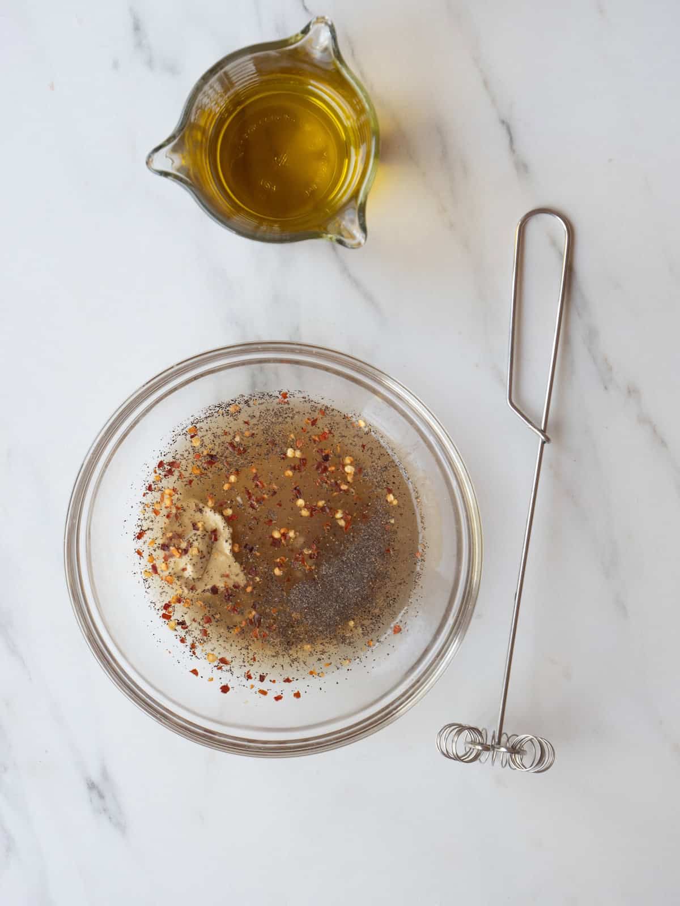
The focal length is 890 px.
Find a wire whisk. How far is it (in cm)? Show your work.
Pixel: (464, 733)
Edges: (496, 760), (546, 208)
Size in the image = √((546 - 496)² + (760 - 208)²) = 554 px
Actual size ≈ 26.4 cm
Distance from the camera = focal length · actual size / size in the image = 890 · 26.4 / 554 = 42.4 cm
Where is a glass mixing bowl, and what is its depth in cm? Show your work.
Pixel: (134, 614)
Edges: (68, 528), (478, 578)
Size in the image = √((478 - 68)² + (578 - 528)²) = 413 px
Actual size ≈ 19.5 cm
Distance from the camera = focal length · actual size / size in the image = 890 · 19.5 / 413 = 42.0 cm
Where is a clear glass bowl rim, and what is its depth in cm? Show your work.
Pixel: (100, 468)
Edges: (122, 406), (419, 696)
Size in the image = √((419 - 122)² + (696 - 406)²) = 415 px
Actual size ≈ 19.5 cm
Distance from the camera = focal length · actual size / size in the image = 890 · 19.5 / 415 = 41.8 cm
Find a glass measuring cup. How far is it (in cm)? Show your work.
Pixel: (279, 142)
Edges: (148, 155), (378, 139)
Size in the image = √((378 - 148)² + (155 - 139)²) = 231 px
Actual size ≈ 10.0 cm
Distance from the camera = focal length · actual size / size in the image = 890 · 10.0 / 231 = 38.5 cm
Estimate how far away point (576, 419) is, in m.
0.41
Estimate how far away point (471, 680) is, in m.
0.42
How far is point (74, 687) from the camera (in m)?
0.43
